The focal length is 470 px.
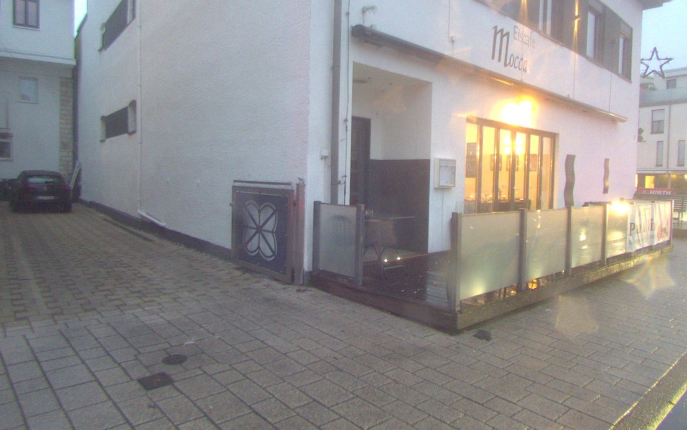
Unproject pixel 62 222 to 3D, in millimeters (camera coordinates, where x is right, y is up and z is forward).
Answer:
(-8121, -210, 13426)

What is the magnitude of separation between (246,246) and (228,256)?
2.98 feet

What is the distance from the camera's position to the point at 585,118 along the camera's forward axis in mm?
12590

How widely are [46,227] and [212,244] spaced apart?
21.1ft

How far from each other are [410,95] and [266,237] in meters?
3.47

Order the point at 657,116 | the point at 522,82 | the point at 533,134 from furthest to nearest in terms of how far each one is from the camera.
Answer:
the point at 657,116, the point at 533,134, the point at 522,82

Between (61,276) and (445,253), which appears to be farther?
(445,253)

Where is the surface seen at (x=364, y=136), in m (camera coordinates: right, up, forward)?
(0.37, 1.34, 8.34)

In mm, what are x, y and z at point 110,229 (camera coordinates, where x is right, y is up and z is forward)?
(-6129, -374, 12280)

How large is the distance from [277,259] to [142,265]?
2.45 meters

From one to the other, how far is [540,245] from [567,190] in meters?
6.98

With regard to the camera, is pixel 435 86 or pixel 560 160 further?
pixel 560 160

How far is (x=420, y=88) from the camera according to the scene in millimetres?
7971

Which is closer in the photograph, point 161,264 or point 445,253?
point 161,264

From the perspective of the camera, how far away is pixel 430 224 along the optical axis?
26.4 ft

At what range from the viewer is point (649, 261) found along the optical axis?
9.12m

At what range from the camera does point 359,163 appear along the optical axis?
825cm

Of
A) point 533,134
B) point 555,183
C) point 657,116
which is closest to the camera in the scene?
point 555,183

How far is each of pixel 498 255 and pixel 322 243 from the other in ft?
7.11

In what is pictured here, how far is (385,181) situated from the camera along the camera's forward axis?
861 cm

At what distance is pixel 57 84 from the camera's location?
70.3 ft

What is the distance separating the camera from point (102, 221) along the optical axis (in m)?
14.2

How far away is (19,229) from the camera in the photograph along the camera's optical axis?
37.1 ft
